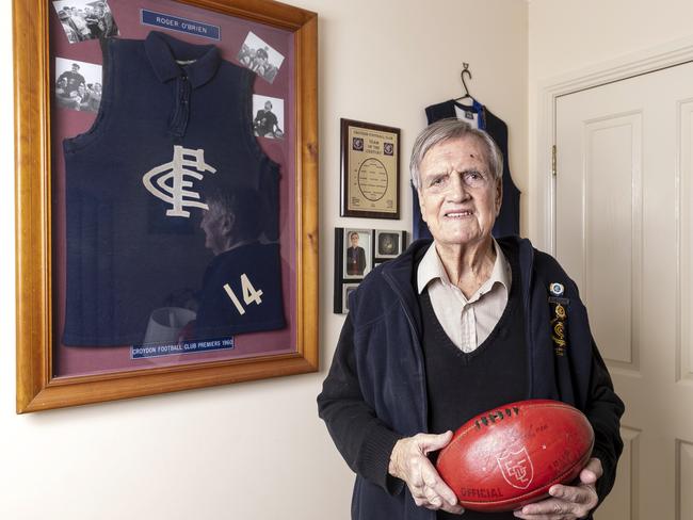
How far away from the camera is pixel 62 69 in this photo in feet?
4.08

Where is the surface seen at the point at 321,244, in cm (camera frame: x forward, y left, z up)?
(170, 8, 5)

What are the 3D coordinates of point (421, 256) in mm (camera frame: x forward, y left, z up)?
(1291, -187, 9)

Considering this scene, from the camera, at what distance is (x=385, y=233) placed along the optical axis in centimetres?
186

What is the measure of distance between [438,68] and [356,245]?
81 cm

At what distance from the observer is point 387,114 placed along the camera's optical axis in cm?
187

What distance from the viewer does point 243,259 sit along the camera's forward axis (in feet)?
4.99

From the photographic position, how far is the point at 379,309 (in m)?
1.17

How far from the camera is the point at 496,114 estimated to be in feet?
7.27

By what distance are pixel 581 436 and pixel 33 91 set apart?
4.48 feet

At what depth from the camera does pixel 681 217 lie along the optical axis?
180 cm

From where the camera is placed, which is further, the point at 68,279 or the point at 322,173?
the point at 322,173

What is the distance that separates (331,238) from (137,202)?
2.05 ft

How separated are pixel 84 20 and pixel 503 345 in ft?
4.11

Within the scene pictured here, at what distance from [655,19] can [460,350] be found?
157cm

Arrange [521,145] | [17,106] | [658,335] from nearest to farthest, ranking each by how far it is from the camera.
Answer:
[17,106] → [658,335] → [521,145]

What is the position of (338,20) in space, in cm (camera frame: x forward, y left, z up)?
(175, 3, 81)

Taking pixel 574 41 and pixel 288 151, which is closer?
pixel 288 151

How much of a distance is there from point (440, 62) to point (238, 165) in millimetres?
997

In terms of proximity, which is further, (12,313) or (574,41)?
(574,41)

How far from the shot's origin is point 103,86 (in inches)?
51.3

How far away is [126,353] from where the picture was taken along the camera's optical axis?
4.39 feet

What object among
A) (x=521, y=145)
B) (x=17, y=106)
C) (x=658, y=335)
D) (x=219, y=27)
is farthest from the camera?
(x=521, y=145)
